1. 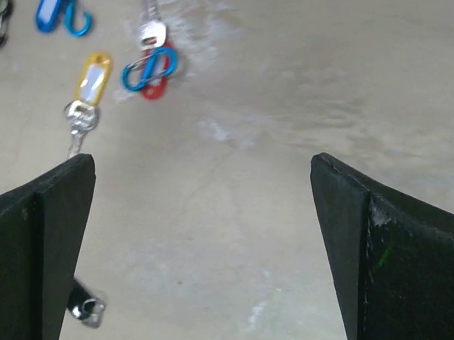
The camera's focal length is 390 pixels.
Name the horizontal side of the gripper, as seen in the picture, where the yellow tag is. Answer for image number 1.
left
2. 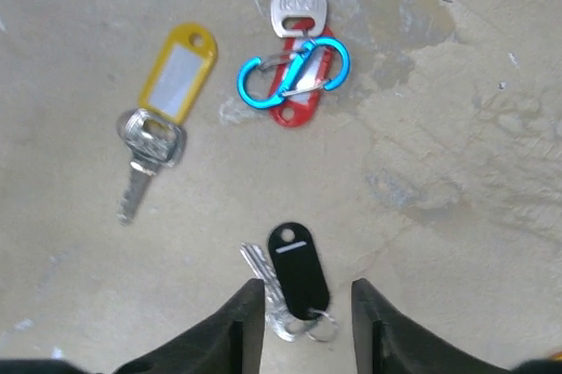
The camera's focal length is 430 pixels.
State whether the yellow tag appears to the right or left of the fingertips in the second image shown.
left
